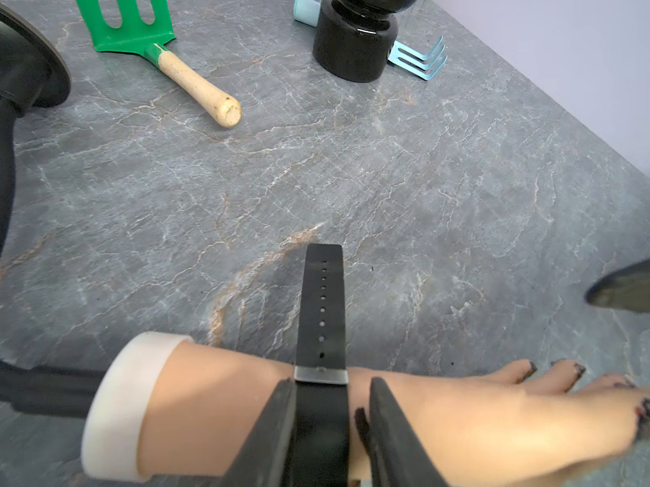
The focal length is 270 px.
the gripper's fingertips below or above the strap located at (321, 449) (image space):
above
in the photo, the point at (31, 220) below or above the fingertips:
above
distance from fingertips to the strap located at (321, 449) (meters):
0.02
